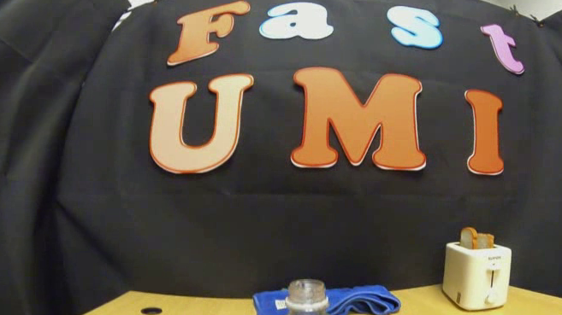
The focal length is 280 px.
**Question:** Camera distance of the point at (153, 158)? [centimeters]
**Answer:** 70.5 cm

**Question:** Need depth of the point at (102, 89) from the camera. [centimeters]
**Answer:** 80.7 cm

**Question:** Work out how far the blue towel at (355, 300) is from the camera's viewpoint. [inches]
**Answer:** 19.9 in

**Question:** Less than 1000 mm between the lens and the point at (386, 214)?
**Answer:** yes

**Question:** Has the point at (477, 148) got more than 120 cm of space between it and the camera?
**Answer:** no

